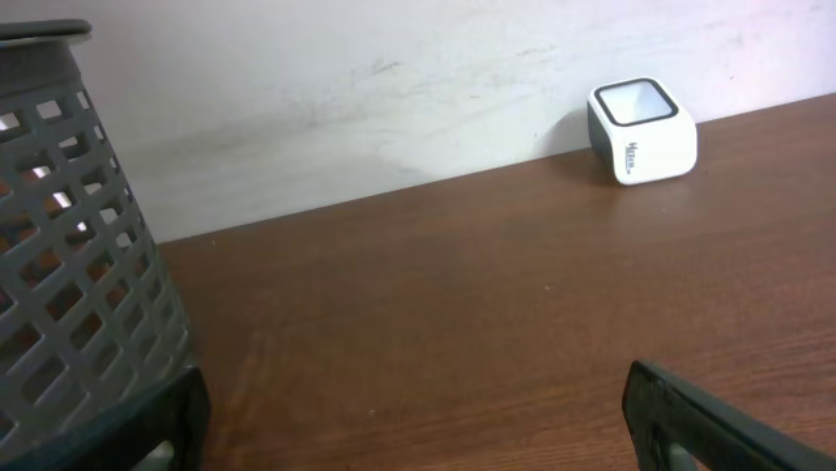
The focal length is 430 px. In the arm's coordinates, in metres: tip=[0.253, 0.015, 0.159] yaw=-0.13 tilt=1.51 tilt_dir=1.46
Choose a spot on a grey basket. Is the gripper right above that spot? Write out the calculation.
Grey basket: pixel (94, 322)
Going straight down, the gripper lands: below the image
Offset right in the image ≈ -0.218 m
Offset up in the image ≈ 0.132 m
Image right, in the arm's axes = (cos(yaw), sin(yaw)) = (cos(-0.13), sin(-0.13)) = (0.992, -0.130)
Image up, in the arm's axes = (-sin(yaw), cos(yaw)) = (0.130, 0.992)
Move = offset right · image right + offset up · image up = -0.218 · (0.992, -0.130) + 0.132 · (0.130, 0.992) = (-0.199, 0.159) m
Target = tip + move = (0.253, 0.015) + (-0.199, 0.159) = (0.054, 0.174) m
Length of the move = √((-0.199)² + 0.159²) = 0.255 m
Lined up (within 0.02 m)? 0.255 ≥ 0.02, so no
